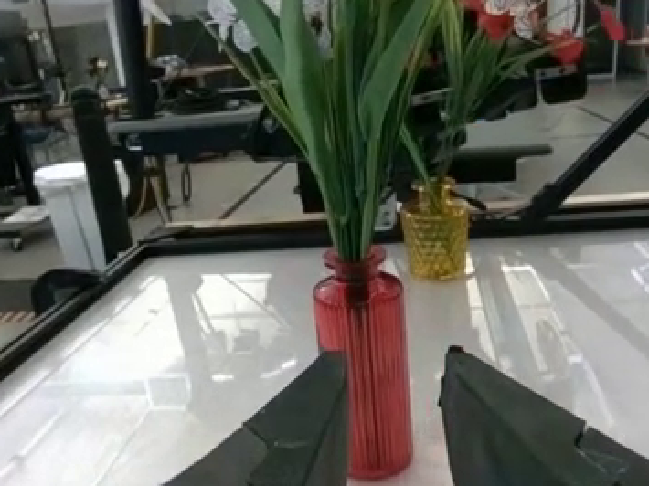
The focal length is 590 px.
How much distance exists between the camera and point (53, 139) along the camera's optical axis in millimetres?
4955

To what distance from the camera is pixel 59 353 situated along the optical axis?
55.1 centimetres

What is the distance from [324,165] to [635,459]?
23.7 centimetres

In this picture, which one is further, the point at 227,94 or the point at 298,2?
the point at 227,94

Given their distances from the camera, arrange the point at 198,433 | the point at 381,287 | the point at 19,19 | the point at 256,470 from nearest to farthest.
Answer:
1. the point at 256,470
2. the point at 381,287
3. the point at 198,433
4. the point at 19,19

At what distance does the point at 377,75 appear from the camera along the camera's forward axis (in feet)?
0.86

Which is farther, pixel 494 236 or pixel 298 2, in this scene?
pixel 494 236

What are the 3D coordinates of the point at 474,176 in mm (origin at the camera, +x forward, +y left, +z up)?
(1008, -256, 113)

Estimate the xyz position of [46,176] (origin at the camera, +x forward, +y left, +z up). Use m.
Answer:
(3.241, 1.491, 0.356)

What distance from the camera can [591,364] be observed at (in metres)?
0.43

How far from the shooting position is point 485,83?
54.2 centimetres

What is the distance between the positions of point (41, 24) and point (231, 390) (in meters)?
4.97

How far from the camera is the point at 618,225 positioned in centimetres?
72.4

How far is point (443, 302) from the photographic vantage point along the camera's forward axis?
1.875 feet

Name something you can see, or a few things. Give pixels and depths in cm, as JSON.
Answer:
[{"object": "textured golden-yellow vase", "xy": [436, 242], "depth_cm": 60.4}]

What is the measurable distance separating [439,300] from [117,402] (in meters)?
0.30

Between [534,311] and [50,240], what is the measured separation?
431.4cm

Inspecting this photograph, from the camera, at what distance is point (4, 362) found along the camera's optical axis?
52.6 centimetres
